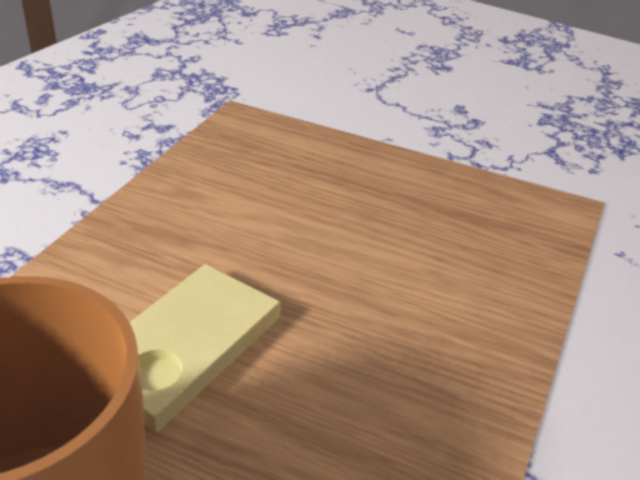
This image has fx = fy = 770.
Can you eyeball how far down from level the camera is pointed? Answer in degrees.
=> around 38 deg
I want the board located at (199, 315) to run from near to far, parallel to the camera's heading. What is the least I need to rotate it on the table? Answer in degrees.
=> around 31 deg
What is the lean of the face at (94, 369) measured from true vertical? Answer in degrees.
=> around 4 deg
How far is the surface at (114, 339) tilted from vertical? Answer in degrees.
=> around 0 deg
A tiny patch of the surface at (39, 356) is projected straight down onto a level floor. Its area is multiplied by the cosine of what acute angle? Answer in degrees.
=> around 86 deg
